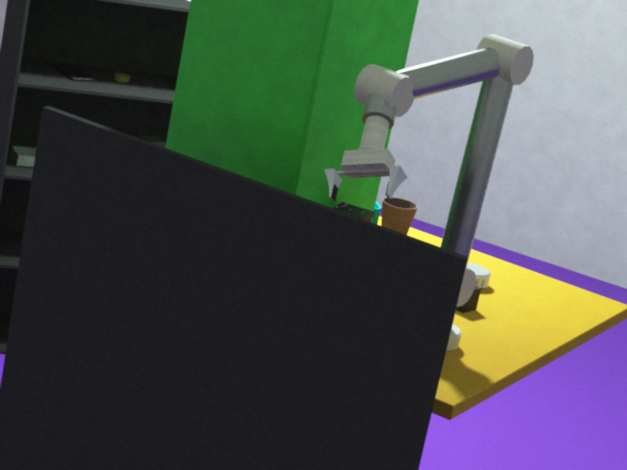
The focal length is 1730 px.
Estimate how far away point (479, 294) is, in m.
3.730
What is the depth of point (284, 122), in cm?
343.0
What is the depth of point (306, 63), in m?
3.377
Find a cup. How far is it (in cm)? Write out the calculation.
Location: (398, 214)
Edges: (382, 208), (412, 219)
Size in the image = sqrt((412 - 382)^2 + (219 - 208)^2) = 32 px
Physical size: about 7.8 cm
Distance = focal length * physical size / size in the image = 1730 * 7.8 / 32 = 421.7 cm
